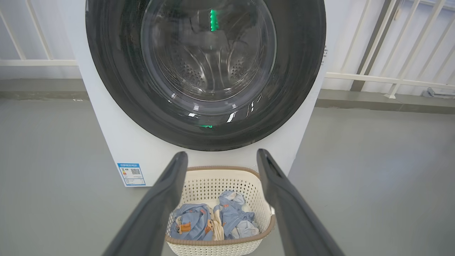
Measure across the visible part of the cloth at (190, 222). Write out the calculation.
Physical span ≈ 10.0 cm
Opposite edges: (174, 222), (212, 222)
Apparent span = 212 − 174 = 38 px
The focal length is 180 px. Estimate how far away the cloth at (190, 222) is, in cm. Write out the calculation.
Distance = focal length × physical span / apparent span = 180 × 10.0 / 38 = 47.4 cm
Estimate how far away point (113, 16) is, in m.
0.31
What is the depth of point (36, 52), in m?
1.06
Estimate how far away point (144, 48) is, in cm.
37.7
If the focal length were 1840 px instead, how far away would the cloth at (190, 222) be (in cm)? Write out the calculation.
Distance = focal length × physical span / apparent span = 1840 × 10.0 / 38 = 484.2 cm
